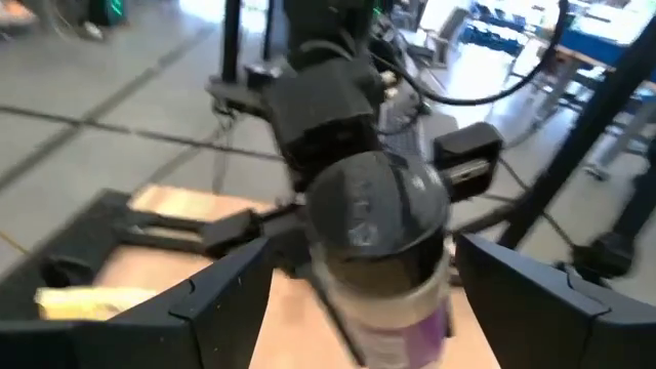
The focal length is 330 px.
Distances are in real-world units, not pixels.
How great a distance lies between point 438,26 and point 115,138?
142.25 inches

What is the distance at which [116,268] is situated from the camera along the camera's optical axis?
564mm

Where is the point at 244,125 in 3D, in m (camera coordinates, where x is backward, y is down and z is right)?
(-2.779, -0.522, -0.722)

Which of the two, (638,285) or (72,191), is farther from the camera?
(638,285)

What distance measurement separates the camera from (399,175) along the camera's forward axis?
11.0 cm

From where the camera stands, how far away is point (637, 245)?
2.143 feet

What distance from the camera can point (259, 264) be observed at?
93 mm

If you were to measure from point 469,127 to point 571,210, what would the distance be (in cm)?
319.0

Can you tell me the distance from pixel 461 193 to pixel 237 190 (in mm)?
2021

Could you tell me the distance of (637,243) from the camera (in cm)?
65.4

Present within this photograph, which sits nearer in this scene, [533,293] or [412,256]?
[533,293]

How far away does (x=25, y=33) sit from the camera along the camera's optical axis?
10.685 ft

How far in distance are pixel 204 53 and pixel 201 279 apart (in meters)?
4.42

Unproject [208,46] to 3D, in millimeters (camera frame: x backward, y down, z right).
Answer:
(-4140, -1772, -1531)

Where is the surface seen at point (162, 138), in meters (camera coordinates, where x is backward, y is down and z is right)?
(-2.399, -0.356, -1.221)

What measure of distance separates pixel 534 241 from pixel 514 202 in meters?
2.09

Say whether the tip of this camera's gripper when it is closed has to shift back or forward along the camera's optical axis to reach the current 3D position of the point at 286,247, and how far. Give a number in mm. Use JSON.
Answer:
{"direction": "forward", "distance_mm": 72}

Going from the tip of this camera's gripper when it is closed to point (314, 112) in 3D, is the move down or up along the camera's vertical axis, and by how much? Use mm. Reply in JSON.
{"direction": "up", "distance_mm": 54}

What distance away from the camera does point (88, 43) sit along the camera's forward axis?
11.284 feet

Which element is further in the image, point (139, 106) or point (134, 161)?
point (139, 106)

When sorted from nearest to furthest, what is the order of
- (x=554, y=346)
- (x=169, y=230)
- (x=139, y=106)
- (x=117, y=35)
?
(x=554, y=346) → (x=169, y=230) → (x=139, y=106) → (x=117, y=35)

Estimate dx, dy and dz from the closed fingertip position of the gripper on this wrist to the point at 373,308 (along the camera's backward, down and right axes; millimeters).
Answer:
(-6, 23, 5)

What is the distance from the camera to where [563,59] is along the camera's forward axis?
4.14 metres

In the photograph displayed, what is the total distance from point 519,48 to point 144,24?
16.006 ft

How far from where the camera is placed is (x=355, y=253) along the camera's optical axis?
0.314 feet

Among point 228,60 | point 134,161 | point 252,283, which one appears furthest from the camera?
point 134,161

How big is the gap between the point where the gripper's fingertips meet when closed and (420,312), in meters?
0.04
